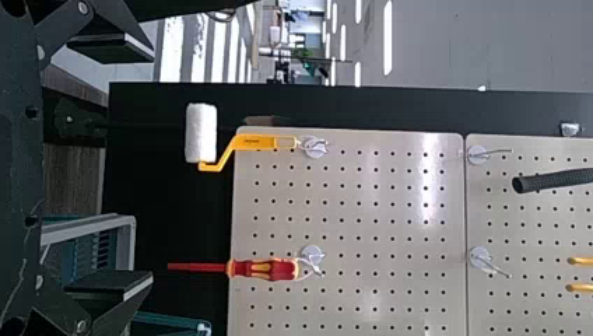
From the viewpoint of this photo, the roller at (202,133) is 16.4 inches away.
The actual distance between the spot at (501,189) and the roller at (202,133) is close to 19.8 inches.
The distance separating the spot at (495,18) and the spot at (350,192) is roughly 119.3 inches.
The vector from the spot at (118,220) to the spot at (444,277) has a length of 19.5 inches.
